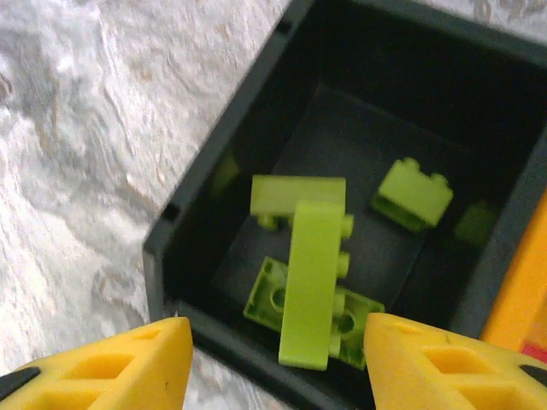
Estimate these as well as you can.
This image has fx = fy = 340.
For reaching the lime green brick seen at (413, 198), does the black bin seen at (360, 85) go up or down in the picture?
down
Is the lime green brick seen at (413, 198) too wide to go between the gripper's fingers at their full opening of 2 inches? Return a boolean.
false
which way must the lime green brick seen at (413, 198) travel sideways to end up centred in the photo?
left
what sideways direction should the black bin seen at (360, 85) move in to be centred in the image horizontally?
left
